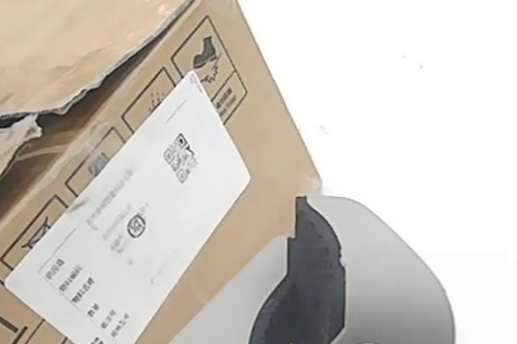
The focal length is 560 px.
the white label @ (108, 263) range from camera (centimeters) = 23.4
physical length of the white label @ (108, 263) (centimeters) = 12.0
